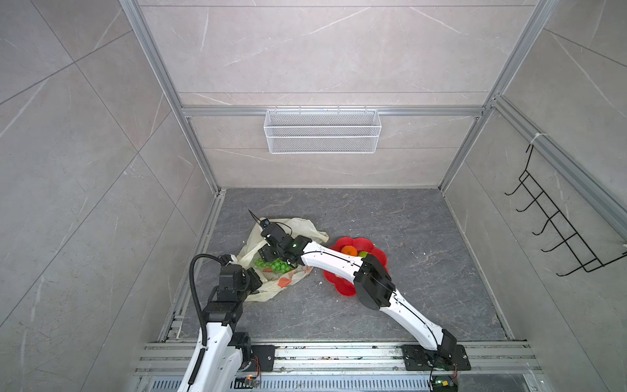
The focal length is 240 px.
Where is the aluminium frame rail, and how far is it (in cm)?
(219, 193), 123.9 cm
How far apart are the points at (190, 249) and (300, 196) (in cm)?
55.2
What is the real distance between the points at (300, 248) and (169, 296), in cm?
59.1
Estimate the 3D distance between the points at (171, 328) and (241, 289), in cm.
38.5
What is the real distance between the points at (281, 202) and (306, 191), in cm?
14.0
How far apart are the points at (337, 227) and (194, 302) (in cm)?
65.6
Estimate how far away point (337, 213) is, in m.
1.127
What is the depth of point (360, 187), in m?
1.261
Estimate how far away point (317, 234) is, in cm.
92.0
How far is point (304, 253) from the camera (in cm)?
68.7
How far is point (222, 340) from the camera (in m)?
0.528
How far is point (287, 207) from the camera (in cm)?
114.9
